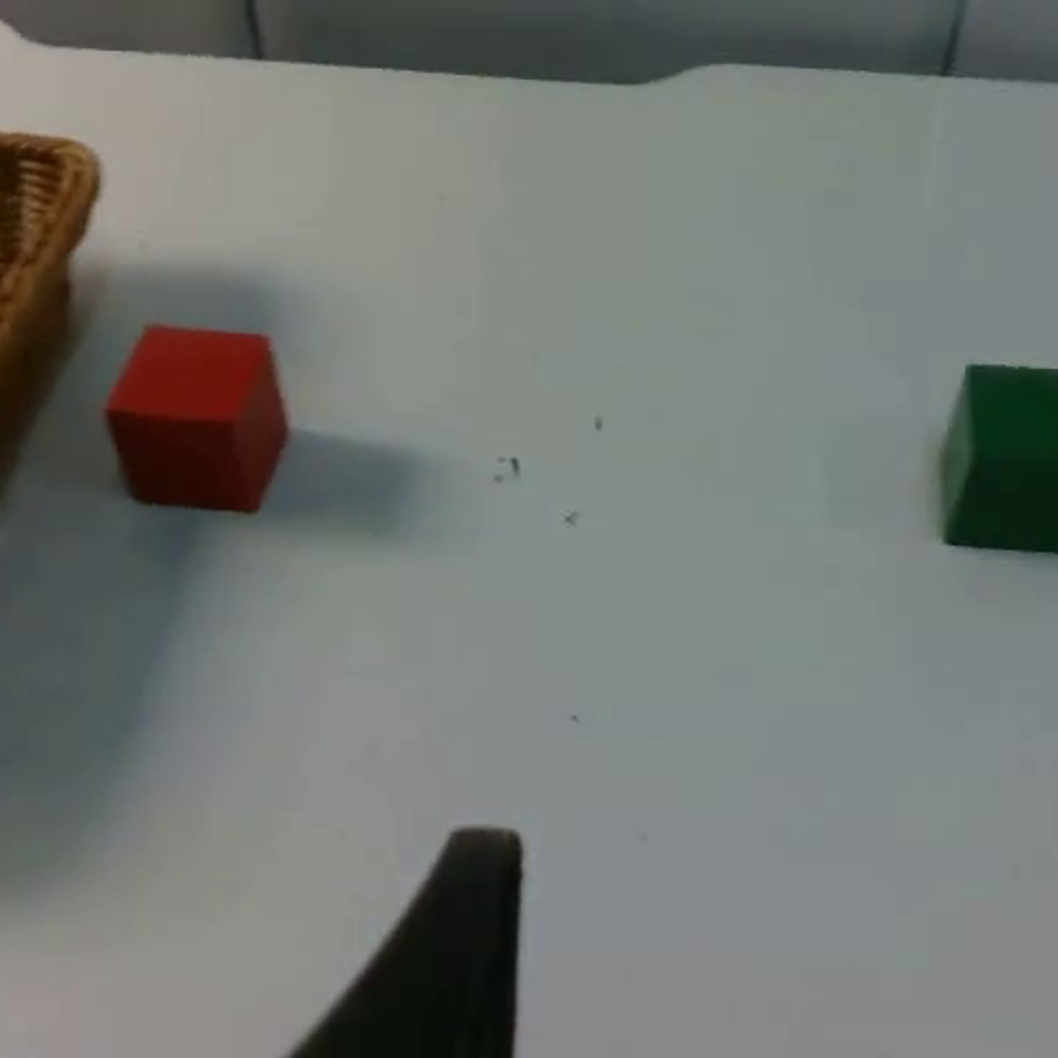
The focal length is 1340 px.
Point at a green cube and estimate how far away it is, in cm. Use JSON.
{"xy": [1023, 456], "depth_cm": 47.7}
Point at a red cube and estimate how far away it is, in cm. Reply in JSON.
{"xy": [197, 416], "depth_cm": 49.5}
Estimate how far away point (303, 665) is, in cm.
48.1
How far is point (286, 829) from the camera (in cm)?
43.8
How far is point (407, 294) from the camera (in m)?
0.62
